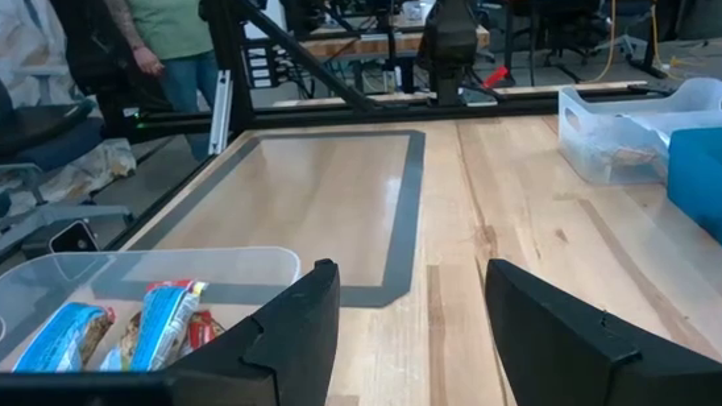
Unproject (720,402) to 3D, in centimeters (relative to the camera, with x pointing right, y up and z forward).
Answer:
(3.6, -2.0, 4.1)

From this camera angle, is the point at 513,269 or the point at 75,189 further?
the point at 75,189

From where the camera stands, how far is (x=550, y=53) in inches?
198.21

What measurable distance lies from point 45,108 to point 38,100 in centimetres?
39.6

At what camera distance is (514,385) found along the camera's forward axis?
8.8 centimetres

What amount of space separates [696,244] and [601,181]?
134 mm

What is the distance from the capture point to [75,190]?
2490 mm

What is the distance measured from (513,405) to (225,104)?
2.101 feet

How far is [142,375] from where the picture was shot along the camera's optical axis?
0.035 m

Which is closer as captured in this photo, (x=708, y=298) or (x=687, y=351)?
(x=687, y=351)

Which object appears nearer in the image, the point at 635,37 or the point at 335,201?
the point at 335,201

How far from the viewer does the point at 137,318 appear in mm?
282

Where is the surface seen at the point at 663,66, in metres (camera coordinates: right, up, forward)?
(3.104, 1.401, 4.233)

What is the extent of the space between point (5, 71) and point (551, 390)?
2.977m

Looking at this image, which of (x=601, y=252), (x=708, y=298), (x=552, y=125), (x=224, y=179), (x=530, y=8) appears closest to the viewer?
(x=708, y=298)

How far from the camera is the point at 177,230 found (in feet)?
1.582

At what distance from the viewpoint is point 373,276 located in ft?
1.224

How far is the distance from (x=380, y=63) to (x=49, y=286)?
1609 mm

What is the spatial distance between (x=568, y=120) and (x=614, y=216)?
0.484ft

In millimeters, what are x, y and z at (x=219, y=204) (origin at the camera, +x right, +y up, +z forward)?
(-170, -2, 526)

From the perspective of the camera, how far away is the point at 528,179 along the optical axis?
50.5 cm

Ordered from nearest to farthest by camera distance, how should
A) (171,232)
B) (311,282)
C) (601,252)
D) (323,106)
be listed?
(311,282)
(601,252)
(171,232)
(323,106)

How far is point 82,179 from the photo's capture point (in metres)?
2.564
